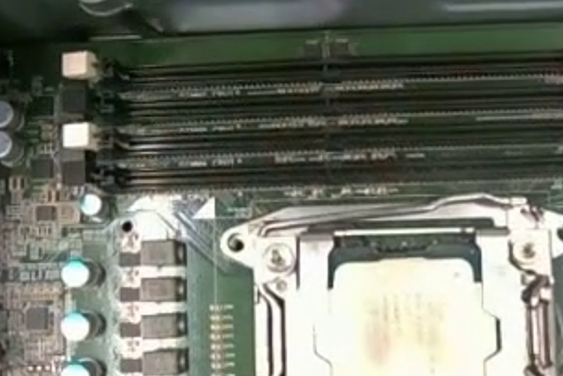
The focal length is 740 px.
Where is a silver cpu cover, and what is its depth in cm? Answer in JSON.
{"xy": [406, 339], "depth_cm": 20.1}
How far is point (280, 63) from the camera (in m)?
0.213
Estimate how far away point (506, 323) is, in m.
0.201
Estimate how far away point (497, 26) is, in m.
0.215
